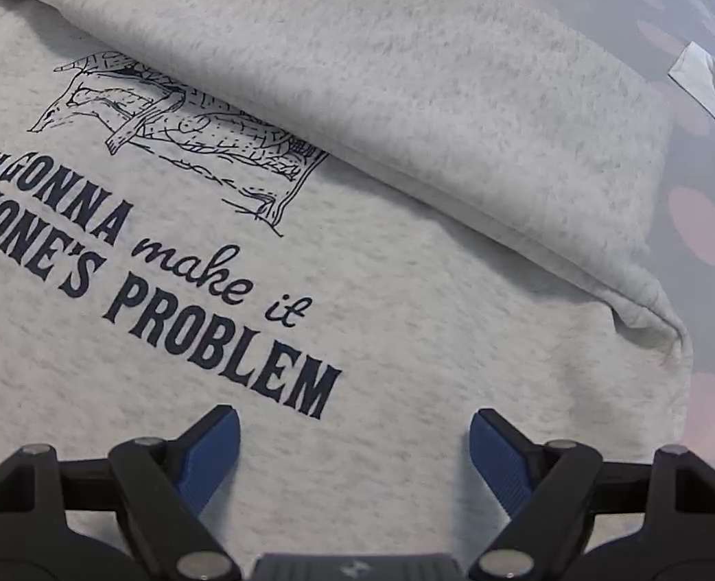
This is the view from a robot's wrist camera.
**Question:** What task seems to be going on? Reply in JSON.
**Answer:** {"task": "folding a garment"}

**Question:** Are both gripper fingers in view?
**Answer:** Yes, both gripper fingers are in view.

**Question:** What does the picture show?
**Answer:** A gripper with two dark jaws is over a partly folded light grey garment with dark printed text and a line drawing, lying on a grey surface with pink spots.

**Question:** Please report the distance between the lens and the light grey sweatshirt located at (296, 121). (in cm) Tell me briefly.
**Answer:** The camera sees the light grey sweatshirt located at (296, 121) at a depth of 20.7 cm.

